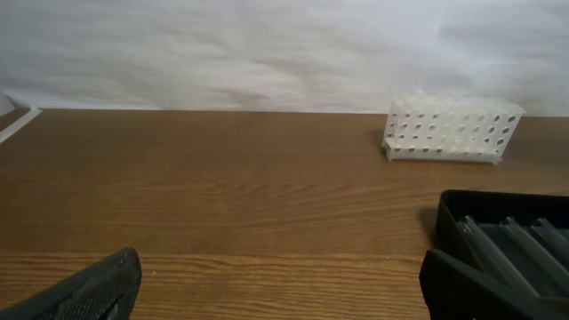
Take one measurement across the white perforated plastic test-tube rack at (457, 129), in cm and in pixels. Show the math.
True size: about 9.8 cm
Edges: (452, 159), (455, 98)
Size in the image = sqrt((455 - 452)^2 + (159 - 98)^2) = 61 px
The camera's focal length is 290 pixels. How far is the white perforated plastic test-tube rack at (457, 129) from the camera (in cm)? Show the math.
Depth = focal length * true size / size in the image = 290 * 9.8 / 61 = 46.6 cm
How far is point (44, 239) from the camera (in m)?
0.32
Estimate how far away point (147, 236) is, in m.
0.33
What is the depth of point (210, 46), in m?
0.56
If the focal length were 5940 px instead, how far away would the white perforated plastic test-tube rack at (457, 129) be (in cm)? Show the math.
Depth = focal length * true size / size in the image = 5940 * 9.8 / 61 = 954.3 cm
